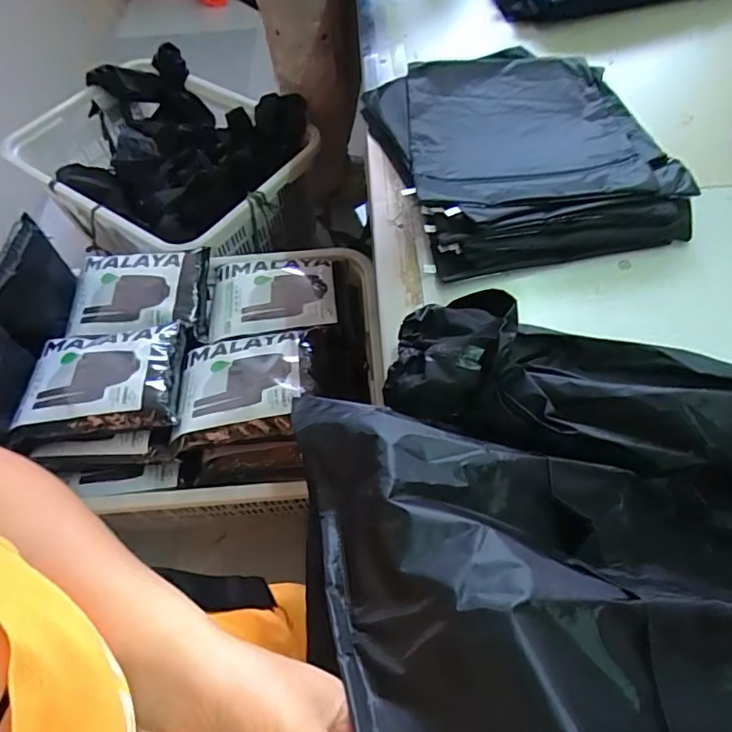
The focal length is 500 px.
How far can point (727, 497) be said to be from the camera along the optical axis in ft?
1.29

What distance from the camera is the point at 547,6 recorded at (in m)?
0.84

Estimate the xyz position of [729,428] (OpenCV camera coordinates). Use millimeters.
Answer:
(271, 46, 374)

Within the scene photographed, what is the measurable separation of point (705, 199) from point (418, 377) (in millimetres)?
435

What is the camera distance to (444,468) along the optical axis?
0.35 m

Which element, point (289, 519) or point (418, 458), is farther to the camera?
point (289, 519)

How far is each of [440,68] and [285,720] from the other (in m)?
0.85

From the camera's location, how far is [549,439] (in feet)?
1.33

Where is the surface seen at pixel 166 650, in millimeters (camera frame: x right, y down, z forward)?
(-98, 139, 245)

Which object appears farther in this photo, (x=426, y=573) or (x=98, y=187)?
(x=98, y=187)

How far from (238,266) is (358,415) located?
83.1cm

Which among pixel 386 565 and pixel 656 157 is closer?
pixel 386 565

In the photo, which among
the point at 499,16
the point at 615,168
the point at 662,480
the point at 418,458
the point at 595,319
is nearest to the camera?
the point at 418,458

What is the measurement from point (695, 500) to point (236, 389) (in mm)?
711

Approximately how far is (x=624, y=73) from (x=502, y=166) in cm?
32.0

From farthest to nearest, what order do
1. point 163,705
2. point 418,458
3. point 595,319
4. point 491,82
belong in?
point 491,82
point 595,319
point 418,458
point 163,705

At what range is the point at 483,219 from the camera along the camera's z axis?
57.1cm

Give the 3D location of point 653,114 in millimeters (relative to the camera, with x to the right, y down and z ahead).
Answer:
(425, -371, 741)

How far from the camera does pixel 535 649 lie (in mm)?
252

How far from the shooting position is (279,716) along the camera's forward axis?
0.745 ft

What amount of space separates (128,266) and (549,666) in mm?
1099

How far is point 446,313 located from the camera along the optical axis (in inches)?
18.86

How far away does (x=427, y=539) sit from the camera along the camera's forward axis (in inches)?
11.81
